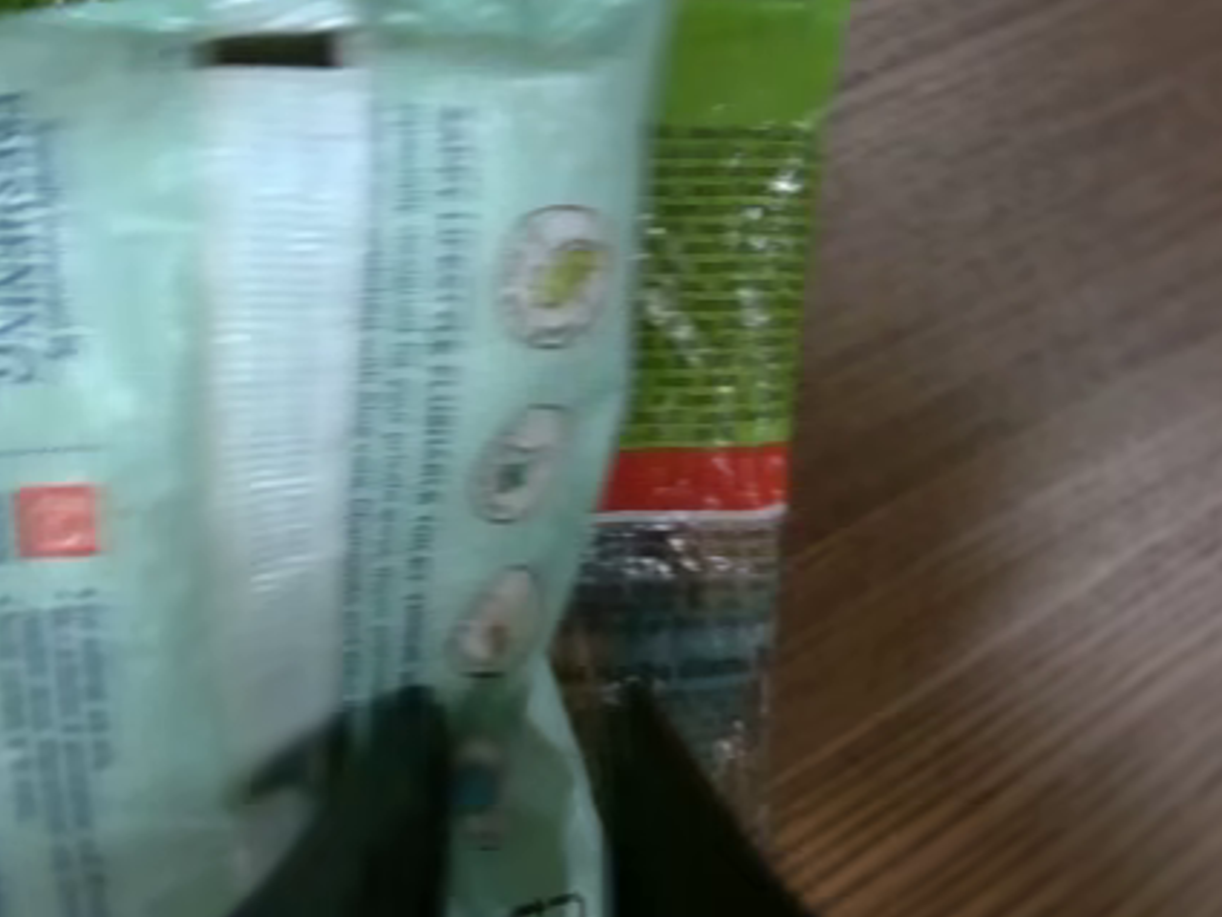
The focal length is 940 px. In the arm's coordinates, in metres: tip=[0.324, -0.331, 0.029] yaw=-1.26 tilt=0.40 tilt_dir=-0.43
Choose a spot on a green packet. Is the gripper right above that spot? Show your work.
Green packet: pixel (185, 237)
Where the gripper would land: (506, 715)
Offset right in the picture ~ -0.030 m
Offset up in the picture ~ 0.050 m
Picture right, in the arm's axes = (cos(yaw), sin(yaw)) = (cos(-1.26), sin(-1.26)) = (0.306, -0.952)
Picture up, in the arm's axes = (-sin(yaw), cos(yaw)) = (0.952, 0.306)
Move = offset right * picture right + offset up * picture up = -0.030 * (0.306, -0.952) + 0.050 * (0.952, 0.306) = (0.038, 0.044) m
New position = tip + move = (0.324, -0.331) + (0.038, 0.044) = (0.362, -0.287) m
Distance to move = sqrt(0.038**2 + 0.044**2) = 0.058 m
Lined up (within 0.02 m)? 0.058 >= 0.02, so no
